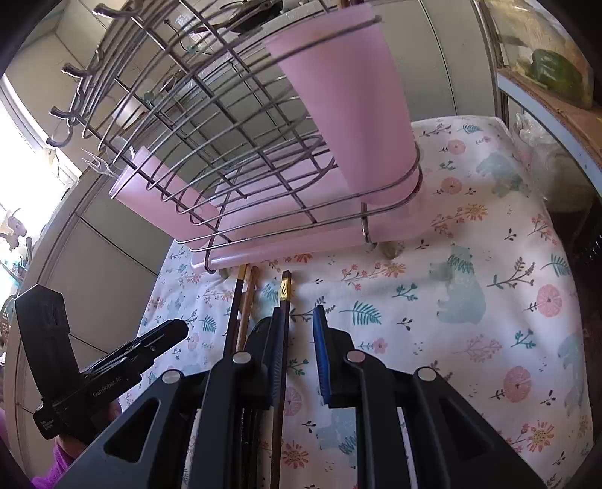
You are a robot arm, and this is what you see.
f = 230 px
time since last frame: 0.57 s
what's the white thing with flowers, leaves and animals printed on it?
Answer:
it's a patterned cloth or cover spread over the surface under the rack.
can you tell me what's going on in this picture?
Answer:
a black gripper is reaching toward some thin sticks on a floral-patterned cover, with a wire dish rack holding pink plastic containers behind them.
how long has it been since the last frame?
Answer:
it's been 0.57 seconds since the last frame.
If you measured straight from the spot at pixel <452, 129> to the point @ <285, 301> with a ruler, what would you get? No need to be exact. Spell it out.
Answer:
Twenty-six centimetres
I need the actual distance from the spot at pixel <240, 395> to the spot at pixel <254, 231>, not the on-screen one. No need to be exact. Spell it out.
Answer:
Seventeen centimetres
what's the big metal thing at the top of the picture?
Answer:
it's a wire dish rack with pink plastic parts.
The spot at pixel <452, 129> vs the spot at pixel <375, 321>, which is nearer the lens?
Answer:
The spot at pixel <375, 321>
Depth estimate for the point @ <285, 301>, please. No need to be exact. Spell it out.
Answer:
Nineteen centimetres
